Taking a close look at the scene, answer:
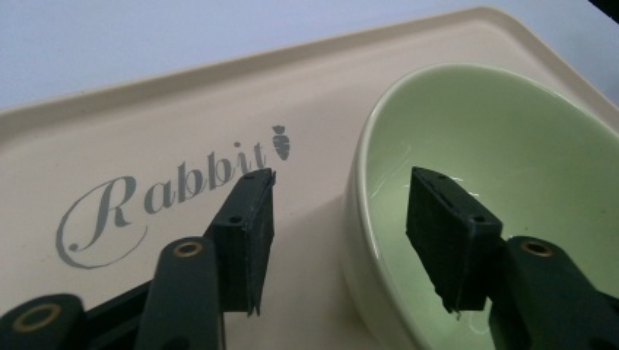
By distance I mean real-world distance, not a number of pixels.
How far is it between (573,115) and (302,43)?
132 mm

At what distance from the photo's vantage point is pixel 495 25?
27.3 cm

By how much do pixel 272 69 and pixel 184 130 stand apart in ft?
0.198

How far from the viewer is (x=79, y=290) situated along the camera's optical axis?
0.105 m

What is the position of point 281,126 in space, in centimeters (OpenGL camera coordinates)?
(-1.5, 2.5, -16.1)

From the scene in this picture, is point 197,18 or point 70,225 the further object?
point 197,18

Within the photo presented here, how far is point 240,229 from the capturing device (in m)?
0.069

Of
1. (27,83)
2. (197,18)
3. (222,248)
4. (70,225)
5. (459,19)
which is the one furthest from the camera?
(459,19)

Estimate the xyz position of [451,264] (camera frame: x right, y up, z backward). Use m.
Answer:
(0.034, -0.022, -0.076)

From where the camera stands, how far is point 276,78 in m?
0.175

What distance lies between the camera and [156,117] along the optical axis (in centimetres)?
14.4

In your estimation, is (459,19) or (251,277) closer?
(251,277)

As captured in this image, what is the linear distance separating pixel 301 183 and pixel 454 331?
9.1 centimetres

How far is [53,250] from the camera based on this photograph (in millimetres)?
109

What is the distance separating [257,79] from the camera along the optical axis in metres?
0.170

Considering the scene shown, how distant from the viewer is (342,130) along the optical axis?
17.1cm

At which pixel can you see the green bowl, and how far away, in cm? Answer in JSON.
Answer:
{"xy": [511, 168], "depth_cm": 14.3}

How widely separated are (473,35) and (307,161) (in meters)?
0.202
